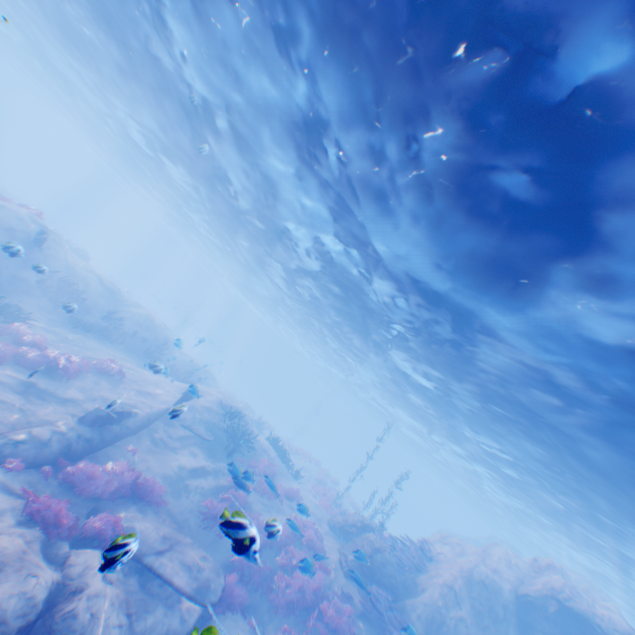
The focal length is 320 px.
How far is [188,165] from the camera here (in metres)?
23.0

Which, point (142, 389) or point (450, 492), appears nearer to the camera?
point (142, 389)

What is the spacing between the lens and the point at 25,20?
2467 cm

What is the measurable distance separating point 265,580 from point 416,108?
1626cm

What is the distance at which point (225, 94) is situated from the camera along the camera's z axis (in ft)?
41.3

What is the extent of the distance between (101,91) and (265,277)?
19373 mm

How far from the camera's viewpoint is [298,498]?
1852 cm

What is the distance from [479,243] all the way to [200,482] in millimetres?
13953

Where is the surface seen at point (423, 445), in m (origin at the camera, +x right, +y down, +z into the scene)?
(14.14, 17.20, 42.50)

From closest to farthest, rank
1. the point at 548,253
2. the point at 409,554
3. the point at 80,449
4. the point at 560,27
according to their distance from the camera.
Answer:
the point at 560,27
the point at 548,253
the point at 80,449
the point at 409,554

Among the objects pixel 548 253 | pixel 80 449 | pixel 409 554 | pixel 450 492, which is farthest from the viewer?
pixel 450 492

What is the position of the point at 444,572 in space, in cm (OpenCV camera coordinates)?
(612, 1236, 1536)

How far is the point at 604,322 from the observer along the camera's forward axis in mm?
8109

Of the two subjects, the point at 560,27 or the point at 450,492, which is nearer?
the point at 560,27

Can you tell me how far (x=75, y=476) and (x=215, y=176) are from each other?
1791 centimetres

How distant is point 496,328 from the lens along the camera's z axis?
11.5 m

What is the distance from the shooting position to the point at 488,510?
44.2m

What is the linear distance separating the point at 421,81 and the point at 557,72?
2.59 meters

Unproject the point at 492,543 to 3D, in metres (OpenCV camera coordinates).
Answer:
(10.70, 13.80, 19.41)

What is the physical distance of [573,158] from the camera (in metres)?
5.91

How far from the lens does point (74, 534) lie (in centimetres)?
781

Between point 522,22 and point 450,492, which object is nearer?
point 522,22

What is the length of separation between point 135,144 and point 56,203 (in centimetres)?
6901
